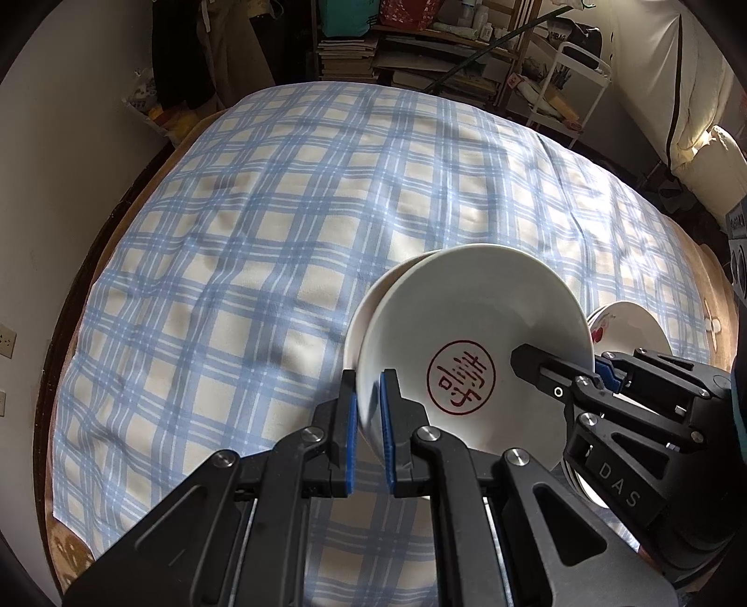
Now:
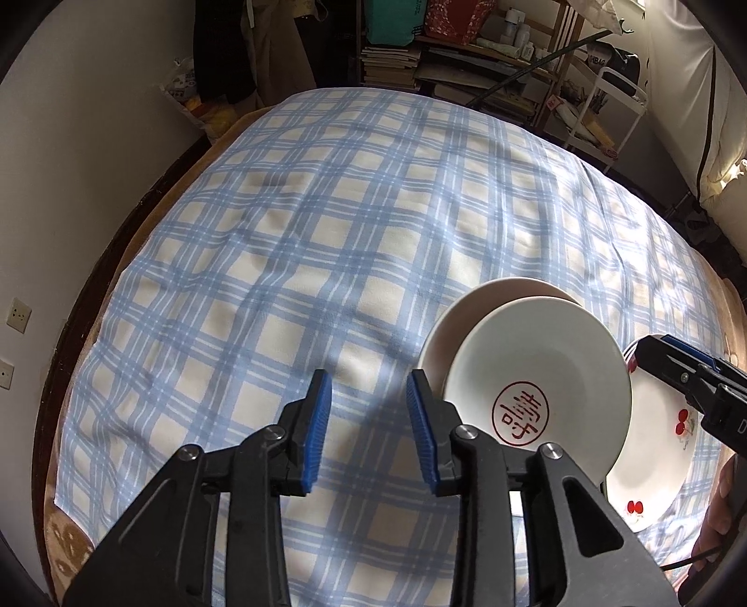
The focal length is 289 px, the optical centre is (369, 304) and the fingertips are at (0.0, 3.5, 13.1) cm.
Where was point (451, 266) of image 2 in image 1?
[392, 247]
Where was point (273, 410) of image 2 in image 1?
[229, 400]
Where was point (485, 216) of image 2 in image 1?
[429, 196]
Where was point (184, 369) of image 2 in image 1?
[151, 369]
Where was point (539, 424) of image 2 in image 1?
[483, 391]
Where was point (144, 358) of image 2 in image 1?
[117, 364]
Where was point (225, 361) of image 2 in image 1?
[184, 358]
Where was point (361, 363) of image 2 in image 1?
[304, 349]
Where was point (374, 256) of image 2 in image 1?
[314, 245]
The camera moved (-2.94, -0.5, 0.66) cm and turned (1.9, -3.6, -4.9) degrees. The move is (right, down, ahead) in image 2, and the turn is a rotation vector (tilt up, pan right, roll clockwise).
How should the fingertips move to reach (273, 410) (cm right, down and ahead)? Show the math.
Same point in image 1: (229, 400)
Lens distortion: too large to triangulate
Depth ≈ 17.4 cm
Right of the camera ≈ -6.3 cm
Down from the camera ≈ 7.0 cm
From the fingertips = (right, down, depth) - fingertips = (-6.3, 7.0, 17.4) - (0.0, 3.5, 13.1) = (-6.3, 3.5, 4.3) cm
If I closed now, would that point be between the fingertips? no
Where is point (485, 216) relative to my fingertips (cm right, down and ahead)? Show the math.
Same point in image 1: (429, 196)
Lens distortion: too large to triangulate
Depth ≈ 24.9 cm
Right of the camera ≈ 11.0 cm
Down from the camera ≈ -8.3 cm
From the fingertips = (right, down, depth) - fingertips = (11.0, -8.3, 24.9) - (0.0, 3.5, 13.1) = (11.0, -11.8, 11.8) cm
If I closed now, would that point be between the fingertips? no
